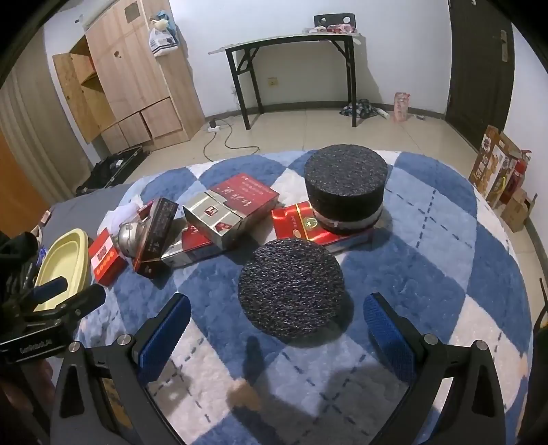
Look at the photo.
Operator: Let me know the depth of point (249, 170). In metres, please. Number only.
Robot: 0.311
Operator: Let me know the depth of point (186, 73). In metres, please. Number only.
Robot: 1.365
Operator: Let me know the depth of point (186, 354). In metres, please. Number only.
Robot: 0.179
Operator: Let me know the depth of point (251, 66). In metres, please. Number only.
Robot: 1.345
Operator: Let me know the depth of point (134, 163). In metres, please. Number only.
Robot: 1.493
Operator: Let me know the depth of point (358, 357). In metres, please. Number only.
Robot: 0.143
